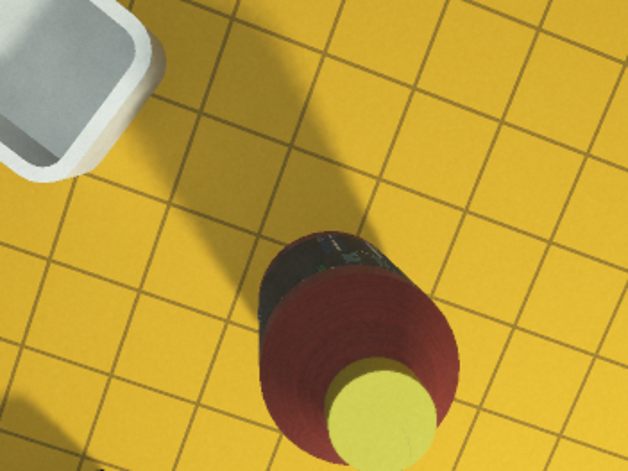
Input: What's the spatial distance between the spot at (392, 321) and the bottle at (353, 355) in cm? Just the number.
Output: 1.9
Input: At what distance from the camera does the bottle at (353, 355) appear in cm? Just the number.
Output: 22.7
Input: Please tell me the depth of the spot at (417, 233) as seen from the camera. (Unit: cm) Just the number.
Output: 36.0
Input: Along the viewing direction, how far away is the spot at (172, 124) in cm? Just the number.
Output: 34.5
